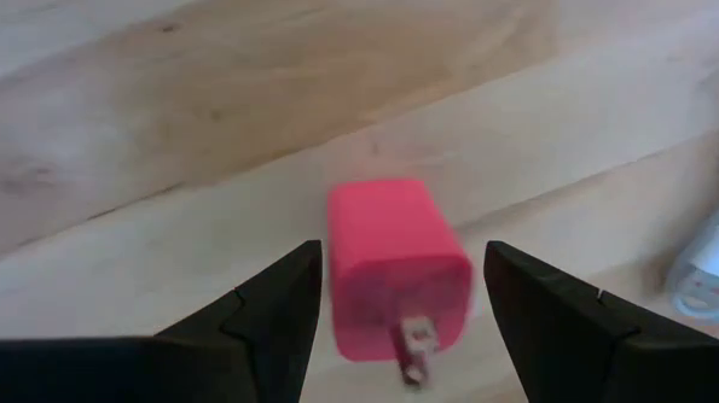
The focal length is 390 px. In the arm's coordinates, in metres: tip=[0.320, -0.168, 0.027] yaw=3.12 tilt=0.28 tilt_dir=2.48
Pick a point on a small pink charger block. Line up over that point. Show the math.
Small pink charger block: pixel (395, 264)
Going straight down, the gripper lands at: (405, 257)
Gap right in the image ~ -0.008 m
Gap up in the image ~ 0.014 m
Image right, in the arm's axes = (cos(yaw), sin(yaw)) = (cos(3.12), sin(3.12)) = (-1.000, 0.022)
Image up, in the arm's axes = (-sin(yaw), cos(yaw)) = (-0.022, -1.000)
Move = gap right * image right + gap up * image up = -0.008 * (-1.000, 0.022) + 0.014 * (-0.022, -1.000) = (0.008, -0.014) m
Goal = tip + move = (0.320, -0.168) + (0.008, -0.014) = (0.328, -0.182) m
Distance to move = sqrt(0.008**2 + (-0.014)**2) = 0.016 m
Lined up to begin with (within 0.02 m)? 0.016 < 0.02, so yes
